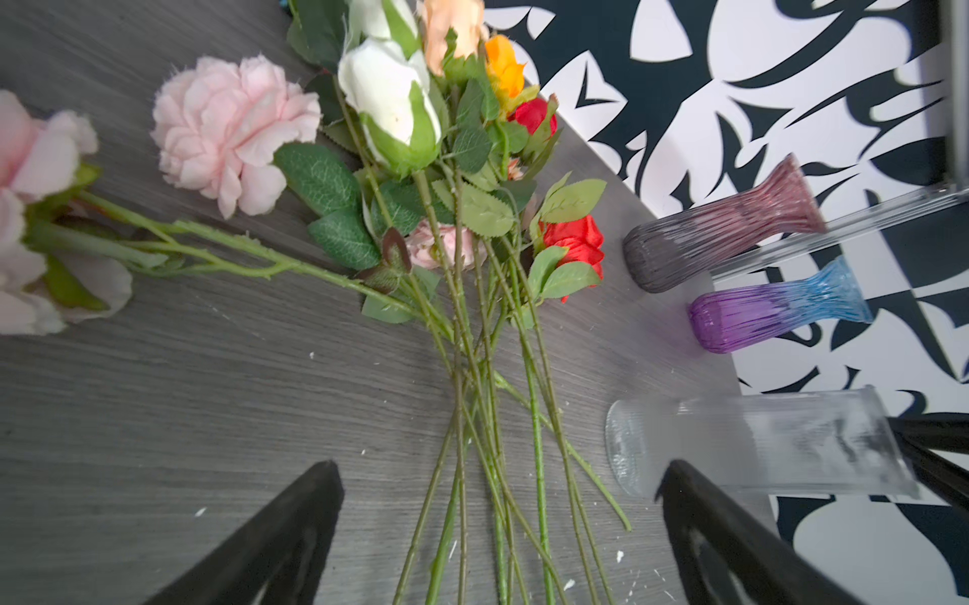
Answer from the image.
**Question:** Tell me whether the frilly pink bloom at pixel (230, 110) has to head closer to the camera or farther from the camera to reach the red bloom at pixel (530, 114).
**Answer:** farther

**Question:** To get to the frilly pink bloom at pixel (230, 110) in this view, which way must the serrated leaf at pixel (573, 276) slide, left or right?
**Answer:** left

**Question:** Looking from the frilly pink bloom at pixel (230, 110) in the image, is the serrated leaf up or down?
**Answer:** down

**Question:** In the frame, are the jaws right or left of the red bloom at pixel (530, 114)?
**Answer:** left

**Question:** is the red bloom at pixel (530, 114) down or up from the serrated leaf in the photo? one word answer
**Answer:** up

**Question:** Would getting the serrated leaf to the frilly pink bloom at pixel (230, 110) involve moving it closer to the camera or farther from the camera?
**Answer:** closer

